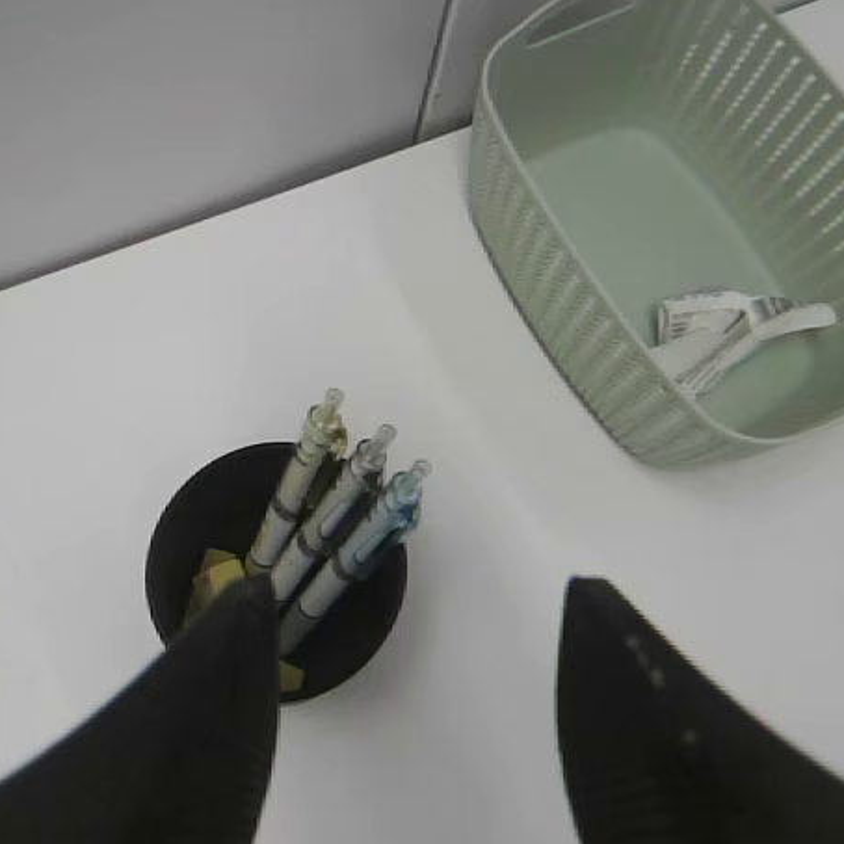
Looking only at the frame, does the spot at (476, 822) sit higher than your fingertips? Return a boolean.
false
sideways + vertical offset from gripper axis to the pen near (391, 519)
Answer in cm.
left 0.6, down 6.3
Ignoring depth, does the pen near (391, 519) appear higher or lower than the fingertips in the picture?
higher
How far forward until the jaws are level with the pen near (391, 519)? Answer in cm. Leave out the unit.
15.6
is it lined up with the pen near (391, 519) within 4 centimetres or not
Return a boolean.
false
